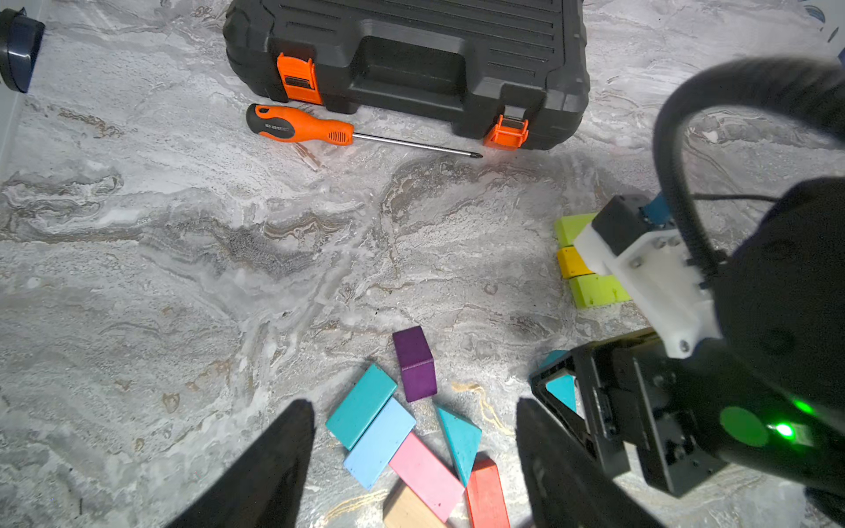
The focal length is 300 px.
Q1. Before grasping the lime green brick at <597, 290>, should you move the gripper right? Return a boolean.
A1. true

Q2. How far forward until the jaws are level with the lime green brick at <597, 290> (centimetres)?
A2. 18.8 cm

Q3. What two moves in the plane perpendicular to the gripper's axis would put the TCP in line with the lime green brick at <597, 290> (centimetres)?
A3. 18.4 cm right, 8.2 cm down

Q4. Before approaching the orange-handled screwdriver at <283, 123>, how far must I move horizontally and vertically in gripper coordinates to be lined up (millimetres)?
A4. 138 mm left, 58 mm up

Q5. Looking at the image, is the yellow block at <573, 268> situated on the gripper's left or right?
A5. right

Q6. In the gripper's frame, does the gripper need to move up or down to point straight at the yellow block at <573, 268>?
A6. down

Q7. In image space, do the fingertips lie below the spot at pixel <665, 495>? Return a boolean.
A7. false

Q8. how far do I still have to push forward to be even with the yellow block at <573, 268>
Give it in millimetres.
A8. 202 mm

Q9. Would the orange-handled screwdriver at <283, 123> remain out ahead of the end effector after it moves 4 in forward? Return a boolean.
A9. true

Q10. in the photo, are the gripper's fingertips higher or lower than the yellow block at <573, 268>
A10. lower

